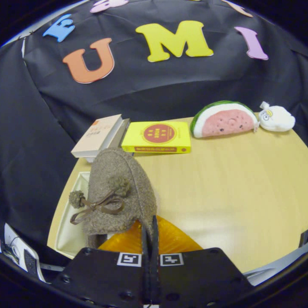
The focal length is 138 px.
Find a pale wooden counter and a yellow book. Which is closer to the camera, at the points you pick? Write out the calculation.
Pale wooden counter: at (241, 192), depth ≈ 34.7 cm
Yellow book: at (158, 137), depth ≈ 54.6 cm
Compare the depths: 34.7 < 54.6
Closer: pale wooden counter
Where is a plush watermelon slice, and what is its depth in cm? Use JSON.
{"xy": [223, 119], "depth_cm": 48.5}
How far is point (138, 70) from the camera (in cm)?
62.3
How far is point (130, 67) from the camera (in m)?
0.607
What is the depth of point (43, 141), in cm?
72.0
